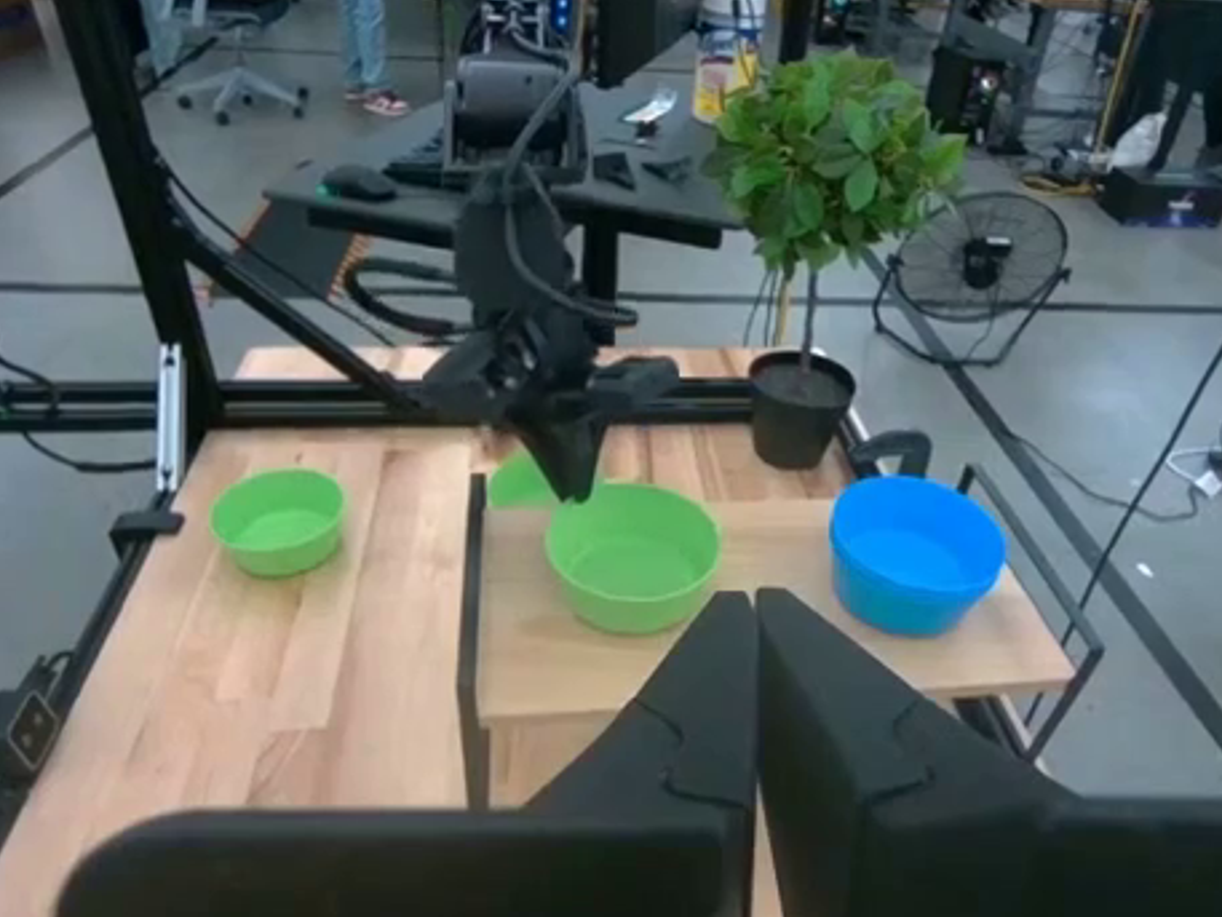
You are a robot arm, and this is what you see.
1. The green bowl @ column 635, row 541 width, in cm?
It measures about 11.3 centimeters.
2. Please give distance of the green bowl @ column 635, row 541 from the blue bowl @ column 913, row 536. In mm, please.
That's roughly 202 millimeters.
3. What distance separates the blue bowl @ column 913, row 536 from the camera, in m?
Depth: 0.631 meters.
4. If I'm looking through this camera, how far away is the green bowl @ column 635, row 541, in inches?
Its depth is about 24.7 inches.
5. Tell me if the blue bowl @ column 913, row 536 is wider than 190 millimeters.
No.
